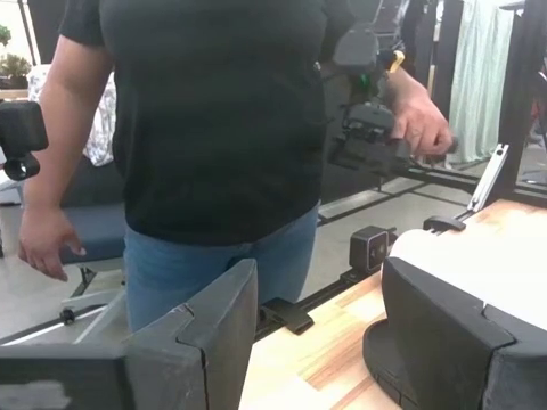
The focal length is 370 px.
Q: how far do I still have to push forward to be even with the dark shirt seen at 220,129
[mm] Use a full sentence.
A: The fingertips would come level with the dark shirt seen at 220,129 after a forward move of 391 millimetres.
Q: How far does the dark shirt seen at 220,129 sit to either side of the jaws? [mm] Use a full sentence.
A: In the left-right direction, the dark shirt seen at 220,129 is displaced from the claw by 99 millimetres left.
